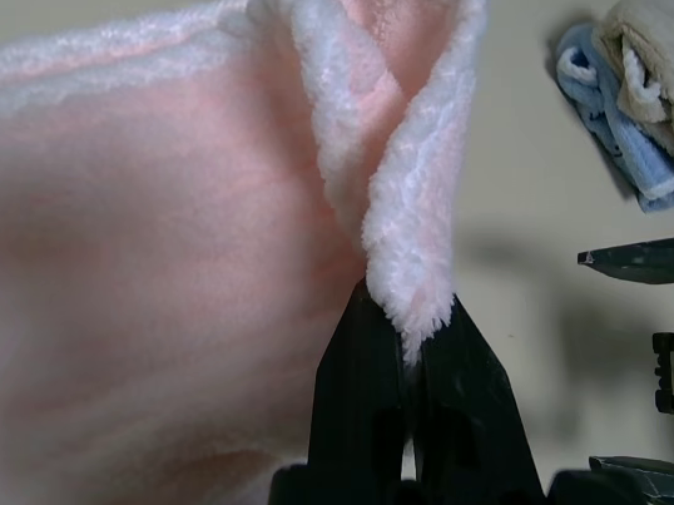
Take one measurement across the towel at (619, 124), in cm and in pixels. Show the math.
Actual size ≈ 15.6 cm
Edges: (563, 35), (669, 205)
Size in the image = √((669 − 563)² + (205 − 35)²) = 200 px
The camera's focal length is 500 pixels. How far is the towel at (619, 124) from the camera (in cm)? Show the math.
Distance = focal length × actual size / size in the image = 500 × 15.6 / 200 = 39.0 cm
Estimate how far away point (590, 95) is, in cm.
37.1
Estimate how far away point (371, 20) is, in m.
0.139
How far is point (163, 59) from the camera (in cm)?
16.5
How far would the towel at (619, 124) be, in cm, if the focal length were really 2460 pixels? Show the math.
Distance = focal length × actual size / size in the image = 2460 × 15.6 / 200 = 191.9 cm
